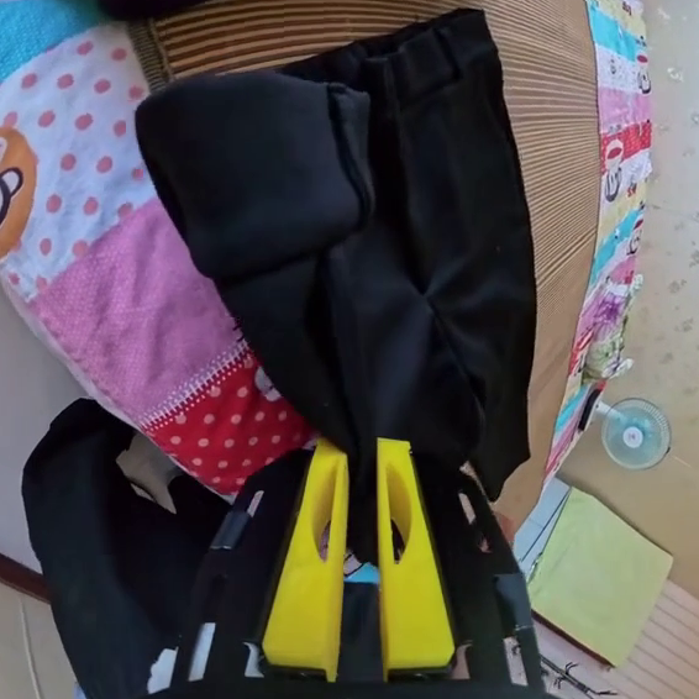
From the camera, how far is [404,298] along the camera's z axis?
32.8 cm

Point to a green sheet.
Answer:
[595,574]

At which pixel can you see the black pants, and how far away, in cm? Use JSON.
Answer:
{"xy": [388, 251], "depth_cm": 30.8}

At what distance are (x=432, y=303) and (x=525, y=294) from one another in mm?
224

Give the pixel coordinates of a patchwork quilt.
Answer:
[130,300]

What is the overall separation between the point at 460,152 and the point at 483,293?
0.171 meters

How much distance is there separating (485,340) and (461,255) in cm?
13.2

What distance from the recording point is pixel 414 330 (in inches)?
13.46

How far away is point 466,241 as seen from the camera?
37.0 cm

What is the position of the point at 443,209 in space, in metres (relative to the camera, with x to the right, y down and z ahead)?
(0.089, -0.142, 0.333)

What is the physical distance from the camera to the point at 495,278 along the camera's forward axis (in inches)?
16.97

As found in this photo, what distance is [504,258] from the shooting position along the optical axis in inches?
17.13

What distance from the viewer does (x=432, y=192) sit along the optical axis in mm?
316

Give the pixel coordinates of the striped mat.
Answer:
(536, 90)

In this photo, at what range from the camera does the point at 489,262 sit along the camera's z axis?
0.413 metres

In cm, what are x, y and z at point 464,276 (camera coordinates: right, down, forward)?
(12.7, -8.7, 38.3)

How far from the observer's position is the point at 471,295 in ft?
1.317

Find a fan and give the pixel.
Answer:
[635,432]
